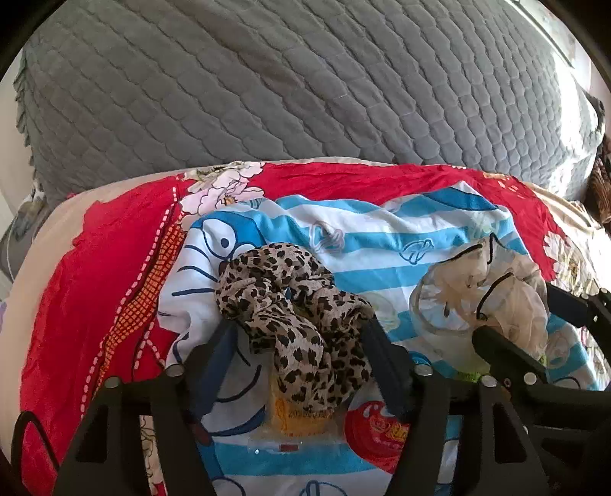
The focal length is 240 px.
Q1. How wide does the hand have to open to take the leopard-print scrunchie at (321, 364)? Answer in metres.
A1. ~0.060 m

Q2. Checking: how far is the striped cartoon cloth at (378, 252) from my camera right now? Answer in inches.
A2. ~7.9 in

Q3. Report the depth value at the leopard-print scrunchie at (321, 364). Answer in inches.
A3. ~4.2 in

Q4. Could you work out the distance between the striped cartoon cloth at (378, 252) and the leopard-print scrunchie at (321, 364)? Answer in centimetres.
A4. ~12.3 cm

